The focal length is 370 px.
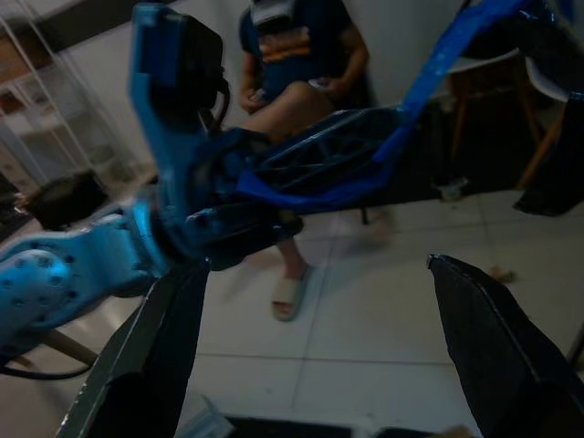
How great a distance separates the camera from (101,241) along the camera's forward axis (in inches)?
8.38

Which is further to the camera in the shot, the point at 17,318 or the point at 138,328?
the point at 17,318

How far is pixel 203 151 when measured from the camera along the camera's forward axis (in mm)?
185

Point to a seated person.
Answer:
[297, 64]

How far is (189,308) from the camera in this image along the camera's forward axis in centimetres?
8.8

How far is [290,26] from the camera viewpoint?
1237 mm

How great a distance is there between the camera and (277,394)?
0.962 m

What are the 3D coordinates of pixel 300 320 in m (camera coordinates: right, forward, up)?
(0.027, 1.133, -0.331)

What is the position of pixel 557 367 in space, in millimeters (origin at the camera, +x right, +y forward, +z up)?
(47, 65, -27)

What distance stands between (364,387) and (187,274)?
0.927 meters

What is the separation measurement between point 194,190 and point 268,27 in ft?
4.024

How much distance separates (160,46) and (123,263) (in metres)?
0.118

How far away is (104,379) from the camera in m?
0.065

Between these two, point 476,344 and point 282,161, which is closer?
point 476,344

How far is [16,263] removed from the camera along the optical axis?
20.5cm

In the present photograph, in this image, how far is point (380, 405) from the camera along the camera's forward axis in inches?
33.82

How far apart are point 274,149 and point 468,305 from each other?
0.336ft
